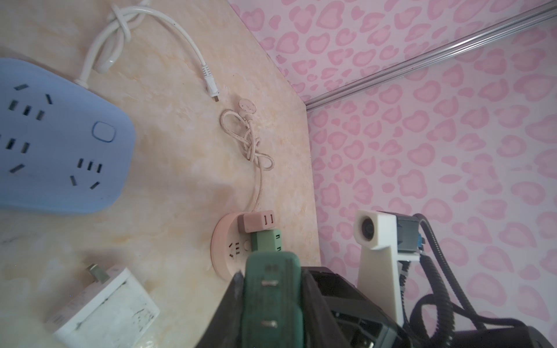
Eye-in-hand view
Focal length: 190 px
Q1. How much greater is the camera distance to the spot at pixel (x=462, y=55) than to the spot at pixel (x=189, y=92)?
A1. 30.0 cm

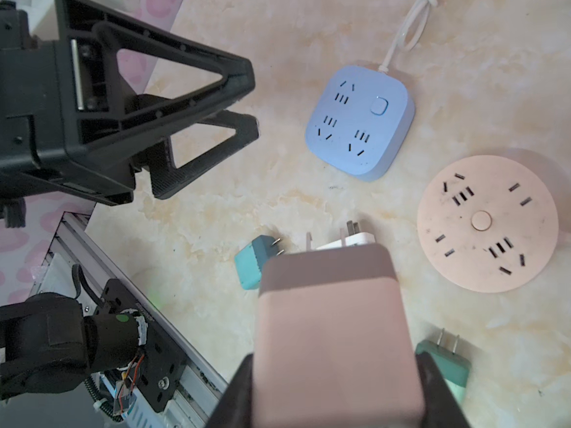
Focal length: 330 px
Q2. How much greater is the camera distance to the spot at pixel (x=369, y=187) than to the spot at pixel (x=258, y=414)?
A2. 25.2 cm

